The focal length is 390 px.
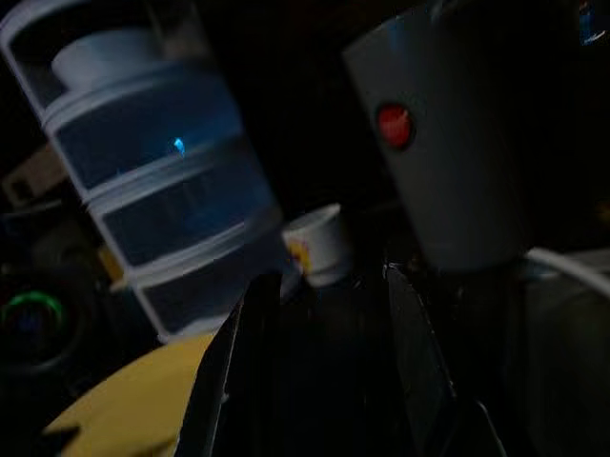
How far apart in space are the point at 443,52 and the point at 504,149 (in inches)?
4.11

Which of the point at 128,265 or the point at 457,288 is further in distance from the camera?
the point at 128,265

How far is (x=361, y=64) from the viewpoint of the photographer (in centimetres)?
34.1

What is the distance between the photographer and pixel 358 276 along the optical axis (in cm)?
47.9

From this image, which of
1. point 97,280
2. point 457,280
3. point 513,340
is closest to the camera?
point 513,340

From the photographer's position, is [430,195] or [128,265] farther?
[128,265]

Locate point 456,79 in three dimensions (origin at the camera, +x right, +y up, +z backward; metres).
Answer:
(0.127, 0.119, -0.324)

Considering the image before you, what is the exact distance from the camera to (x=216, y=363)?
71 millimetres

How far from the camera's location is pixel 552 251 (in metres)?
0.361

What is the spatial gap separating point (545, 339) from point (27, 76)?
23.42 inches

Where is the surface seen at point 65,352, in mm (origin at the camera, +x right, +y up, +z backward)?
(-301, -166, -483)

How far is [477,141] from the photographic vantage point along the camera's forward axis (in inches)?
13.20

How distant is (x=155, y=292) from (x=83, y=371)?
14.1cm

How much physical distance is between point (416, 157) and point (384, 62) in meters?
0.087

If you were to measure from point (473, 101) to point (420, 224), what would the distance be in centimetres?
12.2

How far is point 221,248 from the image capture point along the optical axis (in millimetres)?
452

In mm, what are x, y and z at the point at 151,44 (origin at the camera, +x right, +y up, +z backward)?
(-185, 213, -465)

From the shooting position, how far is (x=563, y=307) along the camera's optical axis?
0.329 m

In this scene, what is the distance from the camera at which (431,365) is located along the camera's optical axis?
0.072 metres

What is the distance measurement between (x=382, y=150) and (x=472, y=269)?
0.143 meters

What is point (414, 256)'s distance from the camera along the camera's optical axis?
44.8 cm

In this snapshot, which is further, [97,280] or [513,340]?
[97,280]

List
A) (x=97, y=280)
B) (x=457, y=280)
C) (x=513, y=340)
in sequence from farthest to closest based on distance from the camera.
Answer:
(x=97, y=280), (x=457, y=280), (x=513, y=340)
